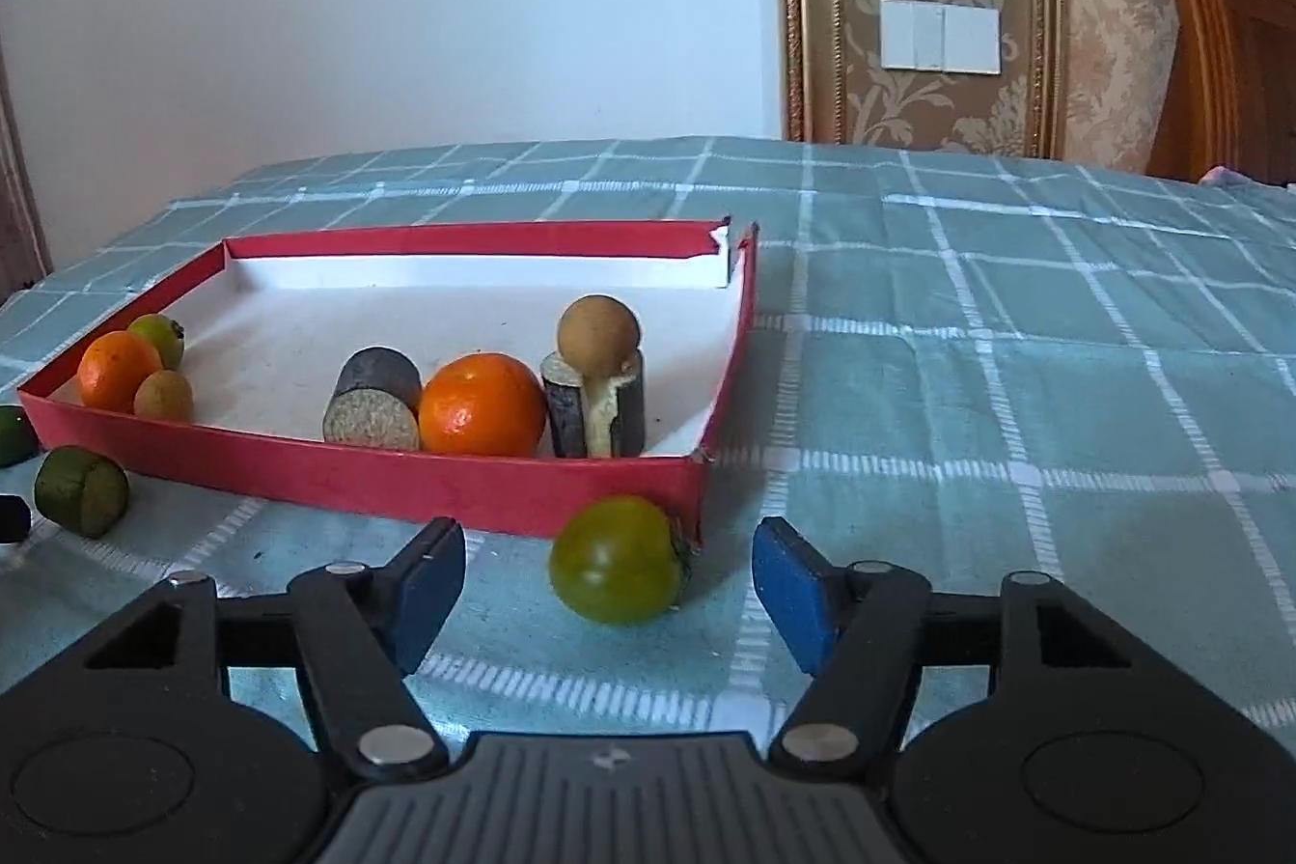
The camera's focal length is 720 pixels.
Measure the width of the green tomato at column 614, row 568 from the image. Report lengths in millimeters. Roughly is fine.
Roughly 34 mm.

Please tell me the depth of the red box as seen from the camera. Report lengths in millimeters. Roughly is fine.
Roughly 378 mm.

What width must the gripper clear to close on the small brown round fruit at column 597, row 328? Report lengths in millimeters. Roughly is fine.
Roughly 25 mm.

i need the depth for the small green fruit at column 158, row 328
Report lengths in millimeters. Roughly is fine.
Roughly 309 mm.

